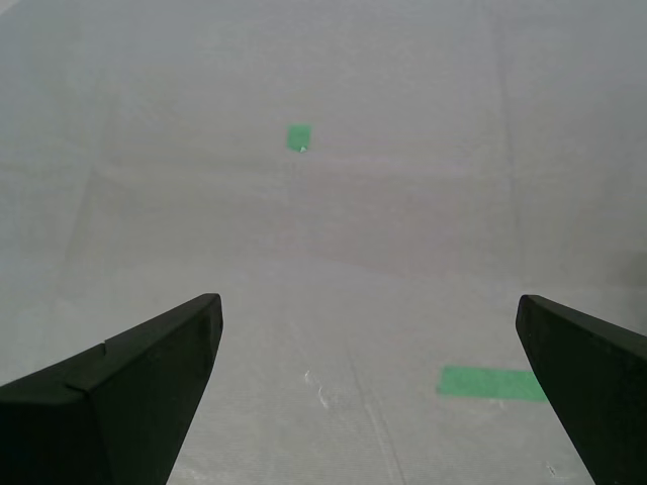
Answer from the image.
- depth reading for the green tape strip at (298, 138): 13 in
